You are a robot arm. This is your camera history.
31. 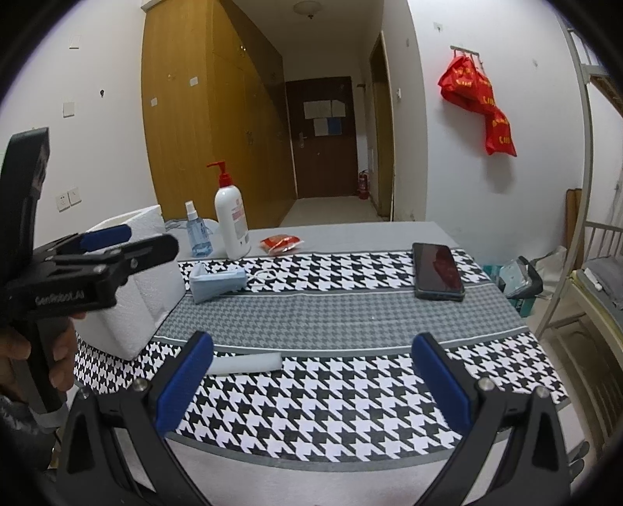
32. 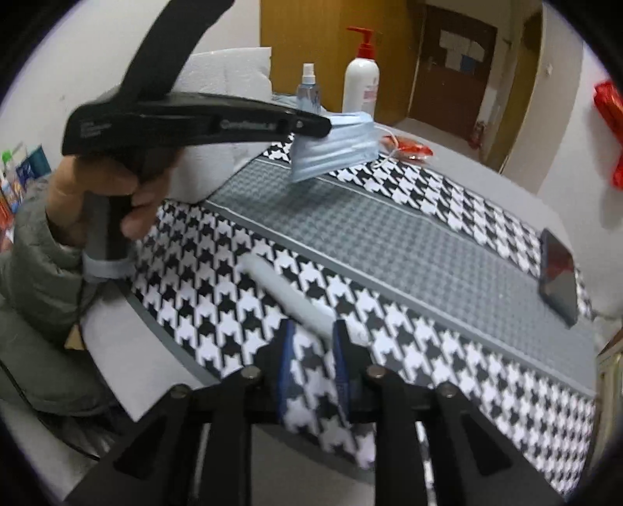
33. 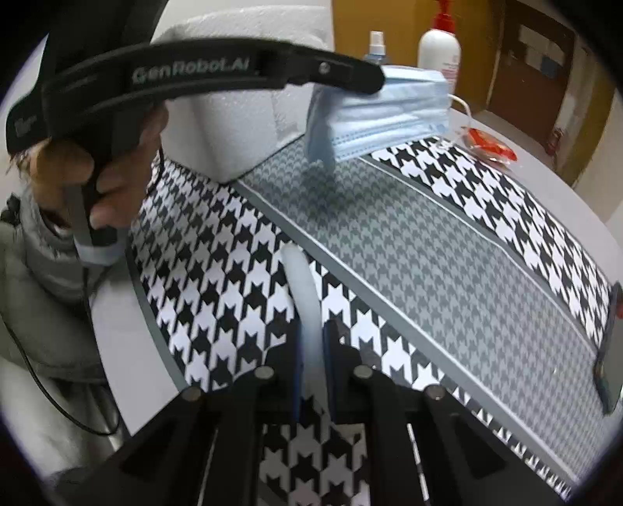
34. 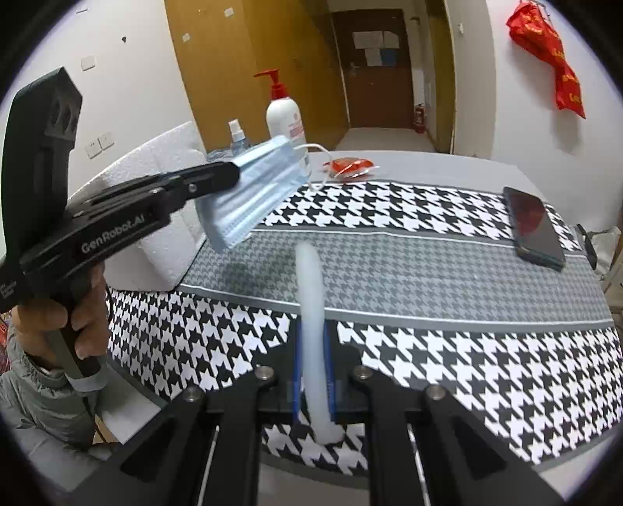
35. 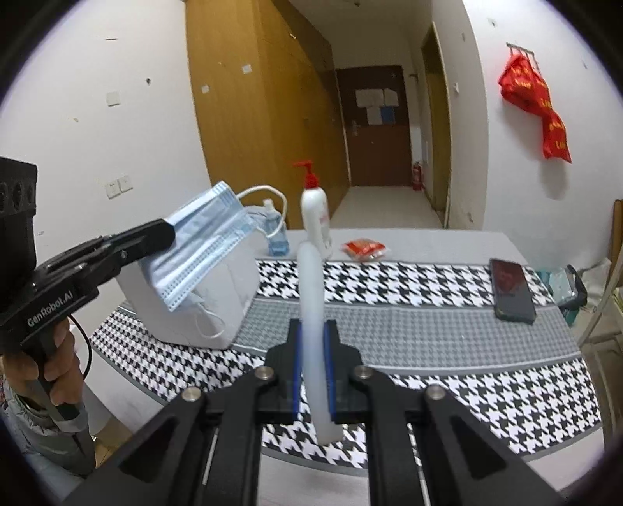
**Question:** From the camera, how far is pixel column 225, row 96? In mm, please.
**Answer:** 1234

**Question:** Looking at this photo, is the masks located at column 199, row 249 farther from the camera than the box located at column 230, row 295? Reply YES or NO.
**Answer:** NO

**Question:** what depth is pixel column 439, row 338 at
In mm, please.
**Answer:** 275

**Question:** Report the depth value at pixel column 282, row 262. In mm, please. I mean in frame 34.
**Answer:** 256

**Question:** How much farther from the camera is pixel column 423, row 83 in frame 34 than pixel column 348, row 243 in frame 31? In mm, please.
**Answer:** 1954

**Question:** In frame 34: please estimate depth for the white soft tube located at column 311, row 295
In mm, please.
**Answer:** 121

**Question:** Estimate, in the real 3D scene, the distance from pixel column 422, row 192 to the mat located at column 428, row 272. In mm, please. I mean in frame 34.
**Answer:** 156

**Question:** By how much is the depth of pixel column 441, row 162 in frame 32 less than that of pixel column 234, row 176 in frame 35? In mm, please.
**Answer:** 1231

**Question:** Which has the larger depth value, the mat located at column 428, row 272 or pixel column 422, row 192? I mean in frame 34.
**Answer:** pixel column 422, row 192

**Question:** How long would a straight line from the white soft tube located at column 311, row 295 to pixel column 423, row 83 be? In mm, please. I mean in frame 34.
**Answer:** 3901

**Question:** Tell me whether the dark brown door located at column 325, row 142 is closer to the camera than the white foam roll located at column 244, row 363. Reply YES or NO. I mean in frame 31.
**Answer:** NO

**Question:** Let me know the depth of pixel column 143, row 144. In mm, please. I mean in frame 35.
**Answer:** 1019

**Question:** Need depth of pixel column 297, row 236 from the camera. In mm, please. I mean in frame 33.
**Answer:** 162

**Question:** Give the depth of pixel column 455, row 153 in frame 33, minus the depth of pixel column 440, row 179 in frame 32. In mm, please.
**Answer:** -86

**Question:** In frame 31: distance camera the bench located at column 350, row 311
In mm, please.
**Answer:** 308

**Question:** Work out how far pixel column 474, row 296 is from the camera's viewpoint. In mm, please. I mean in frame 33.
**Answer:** 126

